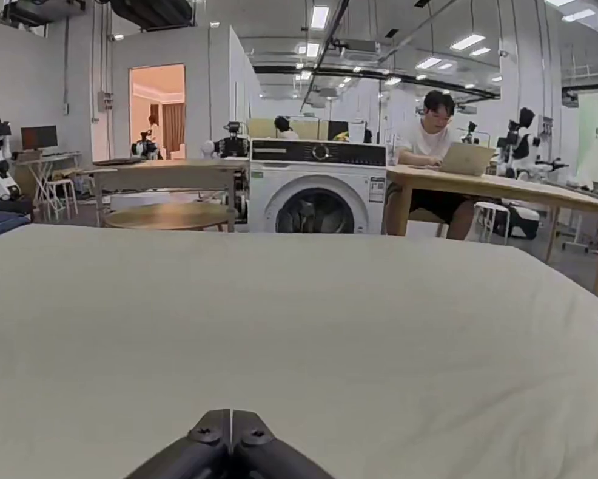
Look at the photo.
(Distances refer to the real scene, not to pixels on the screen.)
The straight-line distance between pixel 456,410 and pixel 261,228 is 1.25m.
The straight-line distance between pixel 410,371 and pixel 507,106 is 7.03m.
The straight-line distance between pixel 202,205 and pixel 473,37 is 7.17m.
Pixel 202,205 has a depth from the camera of 2.14m.
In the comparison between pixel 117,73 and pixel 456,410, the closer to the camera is pixel 456,410.
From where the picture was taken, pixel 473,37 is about 6.05m away.
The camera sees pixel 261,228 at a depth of 1.50m.
